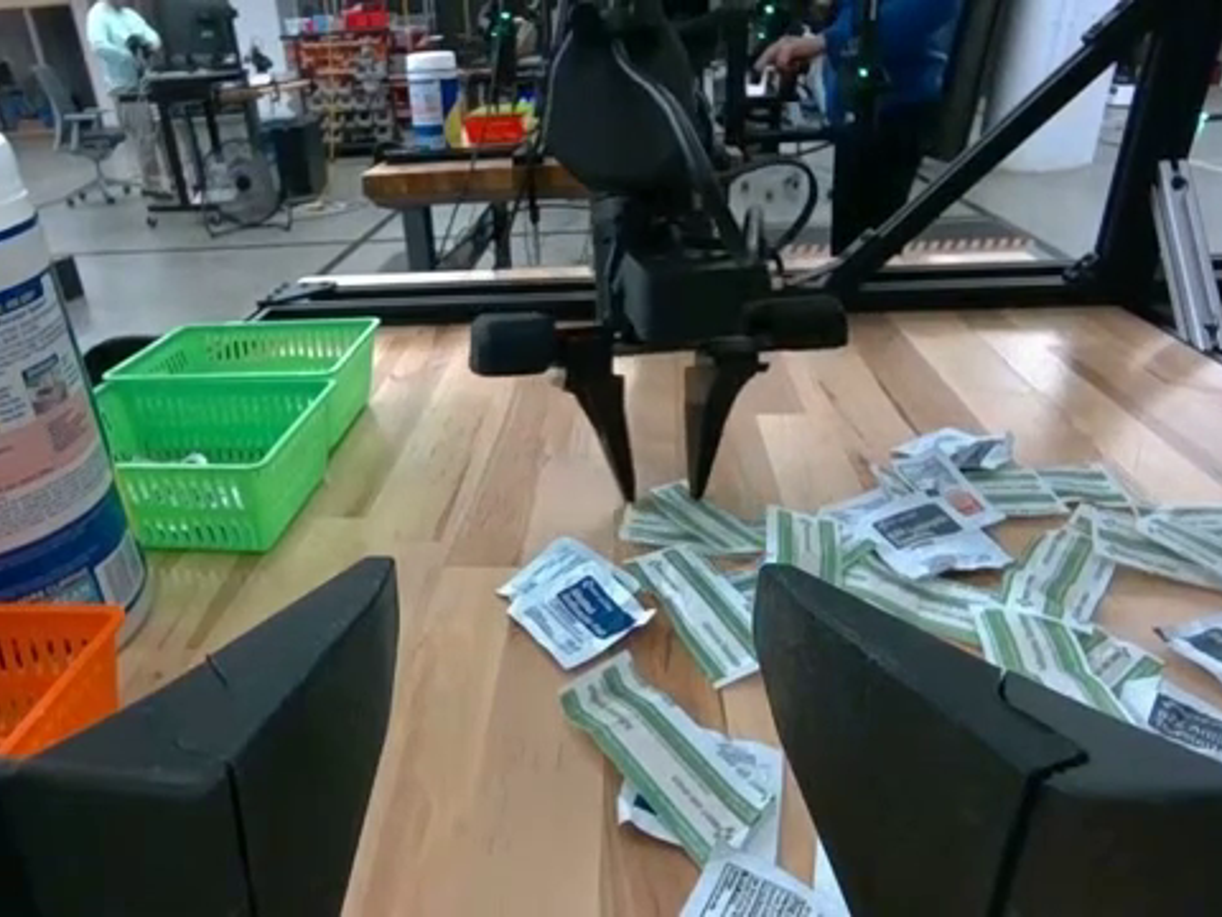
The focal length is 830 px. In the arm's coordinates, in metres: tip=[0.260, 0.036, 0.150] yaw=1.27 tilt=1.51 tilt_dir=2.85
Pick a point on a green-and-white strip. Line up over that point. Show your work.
Green-and-white strip: pixel (650, 737)
Spot straight below the gripper: below the image
Gap right in the image: about 0.025 m
Gap up in the image: about 0.143 m
Image right, in the arm's axes = (cos(yaw), sin(yaw)) = (cos(1.27), sin(1.27)) = (0.296, 0.955)
Image up, in the arm's axes = (-sin(yaw), cos(yaw)) = (-0.955, 0.296)
Move = gap right * image right + gap up * image up = 0.025 * (0.296, 0.955) + 0.143 * (-0.955, 0.296) = (-0.129, 0.066) m
New position = tip + move = (0.260, 0.036) + (-0.129, 0.066) = (0.131, 0.102) m
Length of the move = sqrt((-0.129)^2 + 0.066^2) = 0.145 m
Lined up before moving (within 0.02 m)? 0.145 >= 0.02, so no
